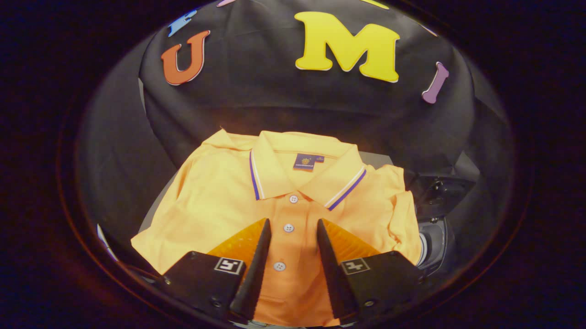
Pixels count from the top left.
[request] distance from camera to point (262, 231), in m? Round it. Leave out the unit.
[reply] 0.11
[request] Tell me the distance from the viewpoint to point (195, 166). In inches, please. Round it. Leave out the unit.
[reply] 7
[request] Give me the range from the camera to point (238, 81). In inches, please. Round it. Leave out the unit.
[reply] 16
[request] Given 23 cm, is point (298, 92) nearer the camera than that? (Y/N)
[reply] N
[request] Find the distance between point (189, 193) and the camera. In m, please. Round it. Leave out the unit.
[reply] 0.15
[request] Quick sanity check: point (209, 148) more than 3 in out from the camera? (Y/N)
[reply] Y
